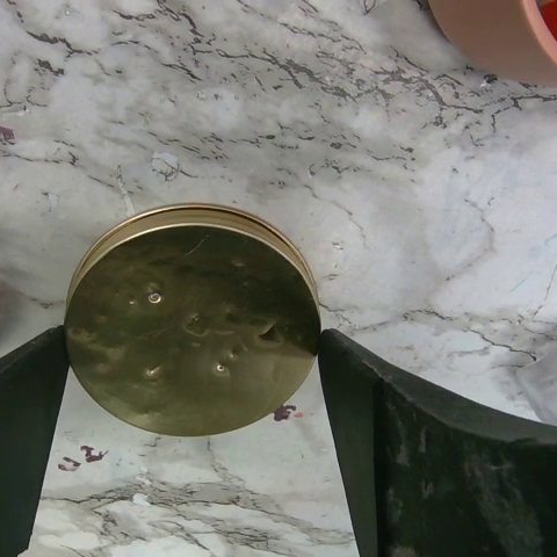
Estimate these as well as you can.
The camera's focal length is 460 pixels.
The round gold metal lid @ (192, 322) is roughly 77 millimeters across.
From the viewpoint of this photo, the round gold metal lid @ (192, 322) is 138 millimeters away.
